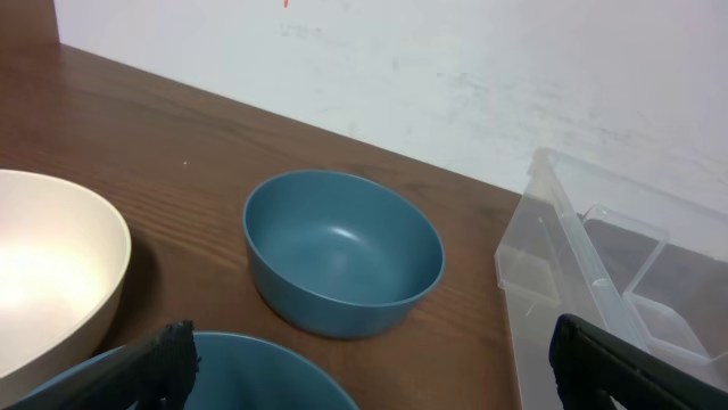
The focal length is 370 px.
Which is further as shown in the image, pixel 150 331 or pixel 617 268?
pixel 617 268

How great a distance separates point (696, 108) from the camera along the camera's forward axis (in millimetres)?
542

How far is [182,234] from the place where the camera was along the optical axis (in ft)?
1.09

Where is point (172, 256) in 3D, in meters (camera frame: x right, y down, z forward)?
(-0.162, 0.043, 0.307)

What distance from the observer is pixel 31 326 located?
0.752 feet

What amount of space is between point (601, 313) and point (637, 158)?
20.35 inches

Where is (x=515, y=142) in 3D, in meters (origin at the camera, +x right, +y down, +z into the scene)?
(0.243, -0.101, 0.597)

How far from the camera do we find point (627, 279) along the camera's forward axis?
1.456ft

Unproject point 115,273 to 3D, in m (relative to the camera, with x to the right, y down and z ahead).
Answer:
(-0.160, 0.044, 0.233)

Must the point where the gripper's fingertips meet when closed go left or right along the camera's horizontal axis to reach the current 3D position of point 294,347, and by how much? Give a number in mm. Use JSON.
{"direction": "left", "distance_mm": 52}

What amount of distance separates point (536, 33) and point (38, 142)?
61.9 cm

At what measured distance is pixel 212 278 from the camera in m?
0.30

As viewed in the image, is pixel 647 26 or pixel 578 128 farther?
pixel 578 128

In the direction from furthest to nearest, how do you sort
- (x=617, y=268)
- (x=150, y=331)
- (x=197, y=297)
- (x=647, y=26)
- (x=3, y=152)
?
(x=647, y=26) → (x=617, y=268) → (x=3, y=152) → (x=197, y=297) → (x=150, y=331)

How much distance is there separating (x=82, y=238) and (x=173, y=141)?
22.5cm

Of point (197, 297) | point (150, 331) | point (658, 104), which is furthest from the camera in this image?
point (658, 104)

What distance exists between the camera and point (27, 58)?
51.9cm

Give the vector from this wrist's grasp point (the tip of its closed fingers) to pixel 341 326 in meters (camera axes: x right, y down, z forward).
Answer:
(-0.016, 0.051, 0.165)

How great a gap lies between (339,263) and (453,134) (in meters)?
0.34

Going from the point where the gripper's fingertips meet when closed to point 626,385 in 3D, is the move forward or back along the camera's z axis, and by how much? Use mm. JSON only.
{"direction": "back", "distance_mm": 32}

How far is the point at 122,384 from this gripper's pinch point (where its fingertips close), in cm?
5.3

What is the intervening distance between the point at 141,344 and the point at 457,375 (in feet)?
0.88

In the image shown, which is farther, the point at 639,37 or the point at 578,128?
the point at 578,128

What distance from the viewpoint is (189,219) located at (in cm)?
35.0

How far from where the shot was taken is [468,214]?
1.716 feet

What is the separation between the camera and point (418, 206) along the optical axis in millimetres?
499
